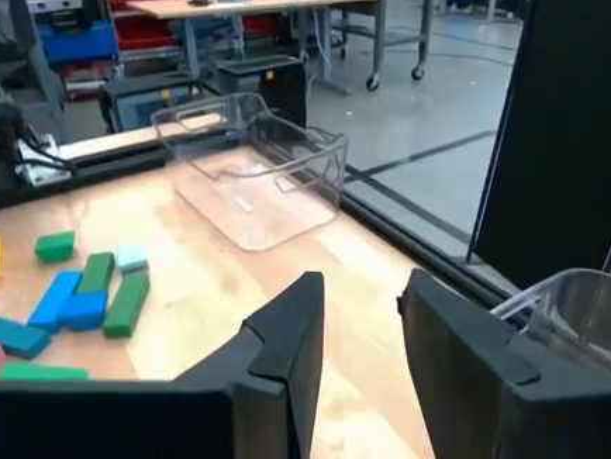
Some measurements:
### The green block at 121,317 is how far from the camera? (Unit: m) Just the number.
0.419

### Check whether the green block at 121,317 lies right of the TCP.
no

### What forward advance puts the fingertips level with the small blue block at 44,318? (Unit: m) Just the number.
0.255

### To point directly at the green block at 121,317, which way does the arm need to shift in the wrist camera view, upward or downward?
down

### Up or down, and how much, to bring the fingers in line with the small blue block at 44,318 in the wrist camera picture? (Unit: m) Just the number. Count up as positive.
-0.183

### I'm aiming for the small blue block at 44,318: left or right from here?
left

